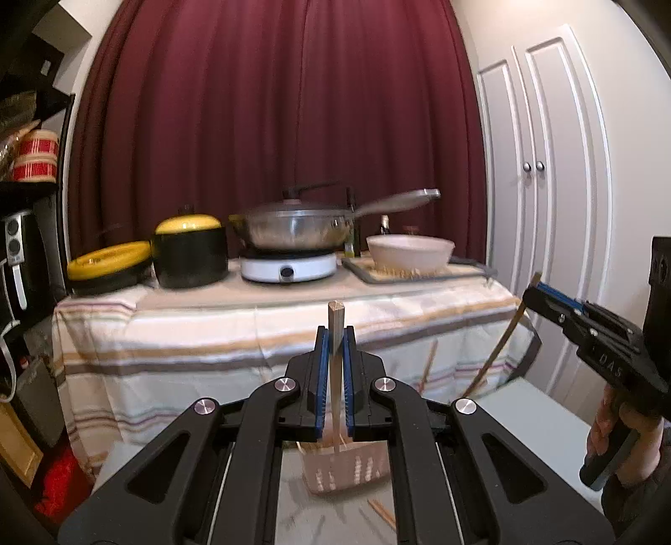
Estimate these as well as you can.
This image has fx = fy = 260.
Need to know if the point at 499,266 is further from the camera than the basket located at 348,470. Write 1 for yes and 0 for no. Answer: 1
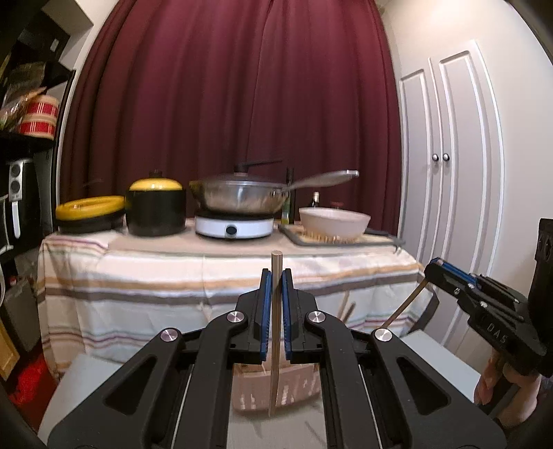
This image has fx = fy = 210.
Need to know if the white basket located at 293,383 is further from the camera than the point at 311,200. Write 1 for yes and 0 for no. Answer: 0
